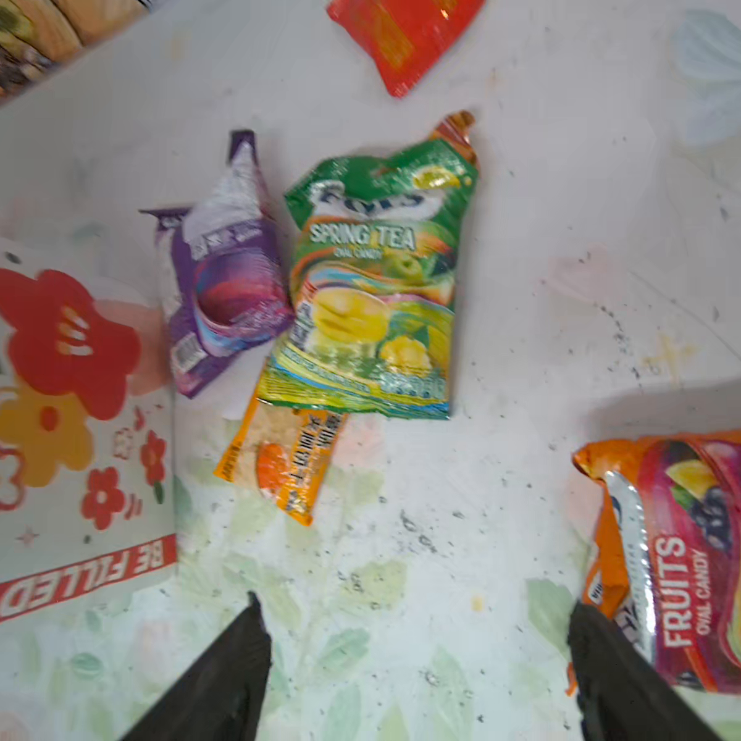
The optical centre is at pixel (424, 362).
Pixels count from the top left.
Question: Please provide the x, y, z coordinates, in millimetres, of the purple grape pouch in a frame centered at the closed fingertips of the gripper and aligned with the camera (x forward, y left, z up).
Answer: (183, 127, 108)

